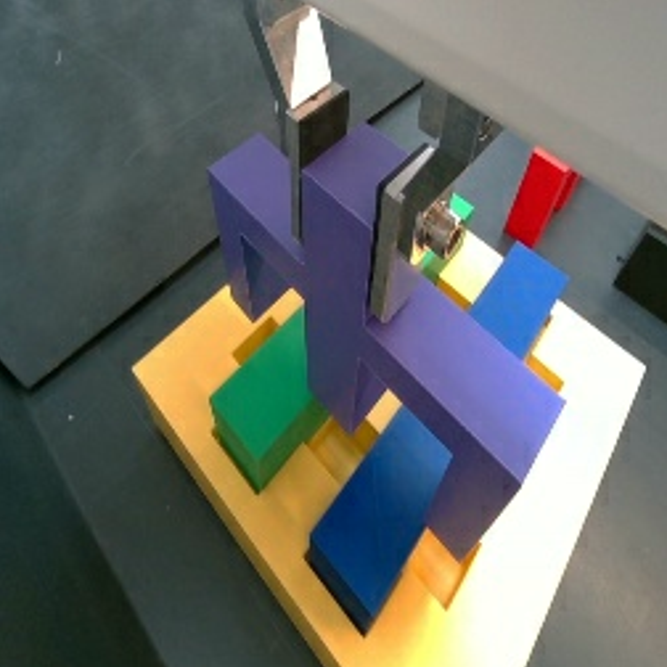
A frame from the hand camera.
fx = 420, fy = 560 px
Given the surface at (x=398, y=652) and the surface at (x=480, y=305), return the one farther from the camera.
the surface at (x=480, y=305)

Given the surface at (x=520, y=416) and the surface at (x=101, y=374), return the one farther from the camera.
the surface at (x=101, y=374)

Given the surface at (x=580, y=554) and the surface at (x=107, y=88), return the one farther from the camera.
the surface at (x=107, y=88)

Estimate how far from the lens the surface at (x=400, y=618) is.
19.1 centimeters

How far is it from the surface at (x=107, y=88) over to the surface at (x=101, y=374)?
16.3 centimeters

